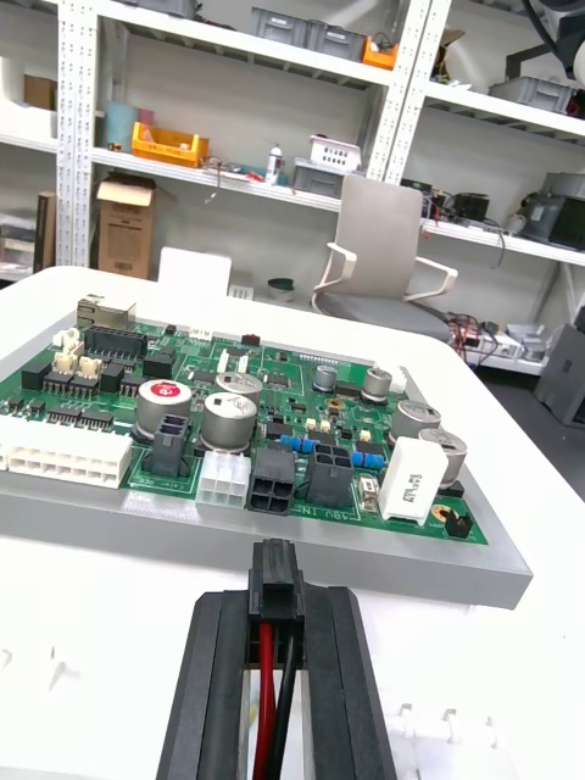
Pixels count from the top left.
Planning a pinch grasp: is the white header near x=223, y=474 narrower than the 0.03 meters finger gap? yep
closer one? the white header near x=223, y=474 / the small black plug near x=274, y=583 the small black plug
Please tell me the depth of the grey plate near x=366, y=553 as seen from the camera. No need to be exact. 14 centimeters
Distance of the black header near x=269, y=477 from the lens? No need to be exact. 14 centimeters
